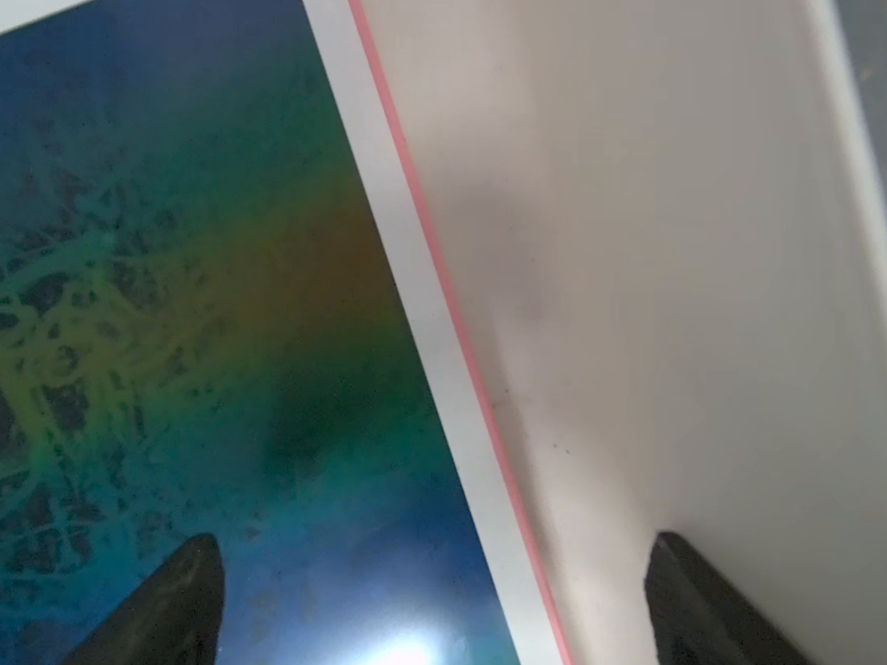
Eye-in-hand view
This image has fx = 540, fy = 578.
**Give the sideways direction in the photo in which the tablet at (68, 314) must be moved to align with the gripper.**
right

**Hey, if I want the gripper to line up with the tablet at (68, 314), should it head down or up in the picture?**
up

